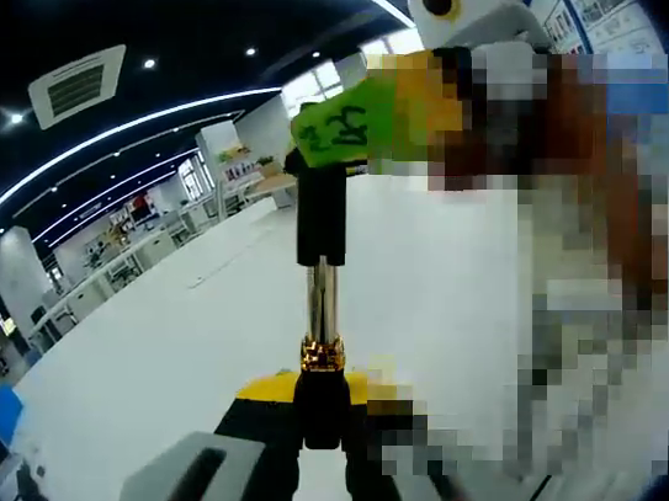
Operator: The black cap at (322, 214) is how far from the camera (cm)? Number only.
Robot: 7.9
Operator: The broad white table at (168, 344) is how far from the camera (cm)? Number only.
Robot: 33.1
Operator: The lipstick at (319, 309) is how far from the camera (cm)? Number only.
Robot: 8.6
